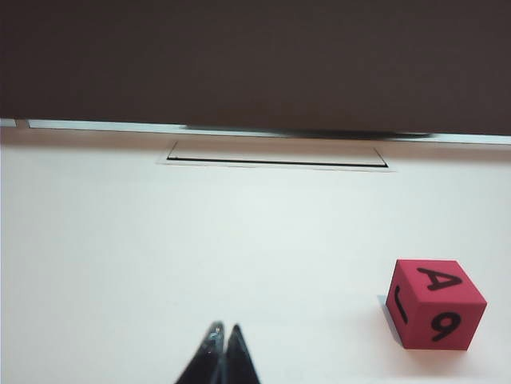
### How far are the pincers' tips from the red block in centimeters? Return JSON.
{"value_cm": 22.6}

